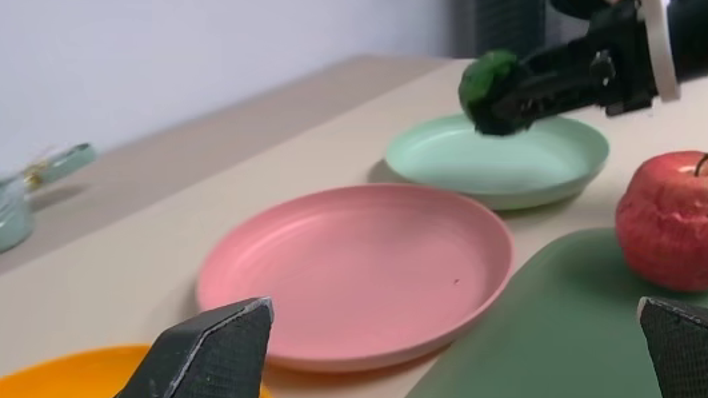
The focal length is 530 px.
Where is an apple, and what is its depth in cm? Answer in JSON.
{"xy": [691, 214], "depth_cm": 26.0}
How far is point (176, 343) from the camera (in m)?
0.073
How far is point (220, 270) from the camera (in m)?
0.338
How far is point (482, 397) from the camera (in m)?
0.244
